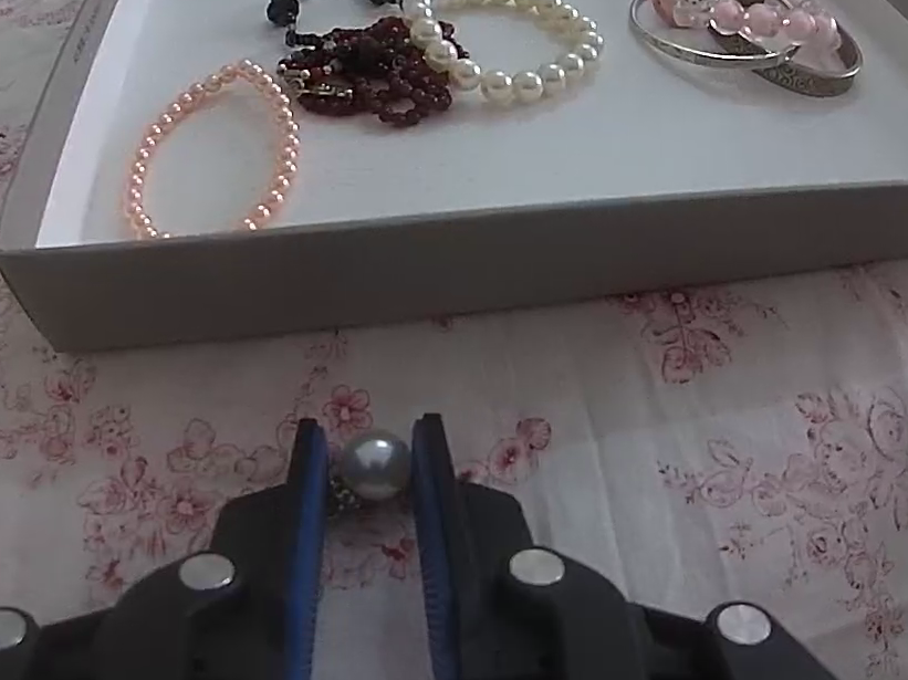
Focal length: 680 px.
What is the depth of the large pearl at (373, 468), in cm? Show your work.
Physical span ≈ 1.3 cm
Opposite edges: (351, 491), (401, 440)
Span in the image = √((401 - 351)² + (491 - 440)²) = 71 px
Distance = focal length × physical span / span in the image = 680 × 1.3 / 71 = 12.5 cm
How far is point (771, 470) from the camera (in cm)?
12.0
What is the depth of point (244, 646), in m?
0.066
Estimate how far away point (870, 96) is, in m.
0.202
